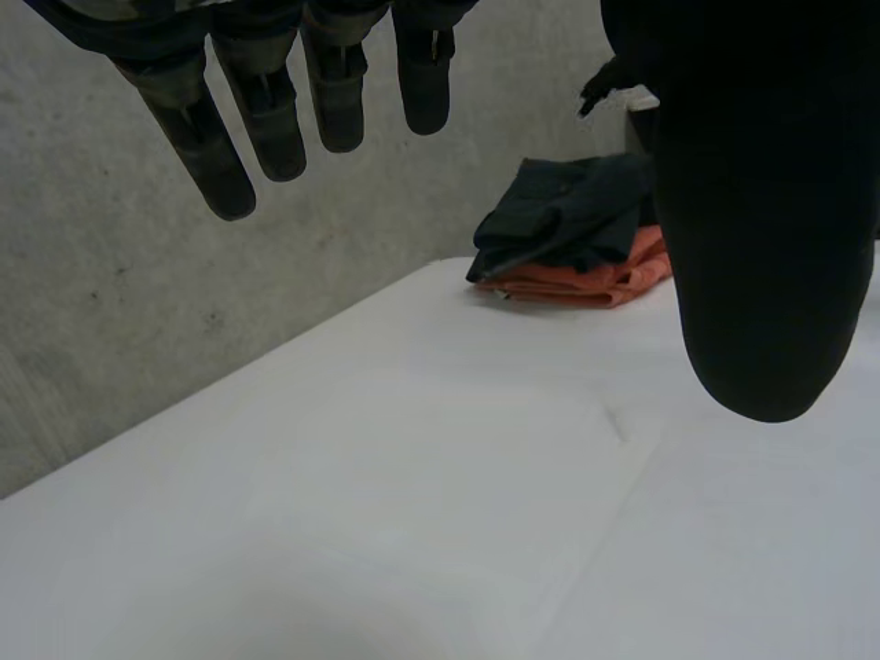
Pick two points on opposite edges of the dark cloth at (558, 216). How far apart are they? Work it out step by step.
Actual size ≈ 18.4 cm
Edges: (482, 221), (641, 212)
Size in pixels = √((641 - 482)² + (221 - 212)²) = 159 px
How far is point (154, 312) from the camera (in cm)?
62.8
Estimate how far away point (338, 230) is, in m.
0.826
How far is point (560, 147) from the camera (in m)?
1.329
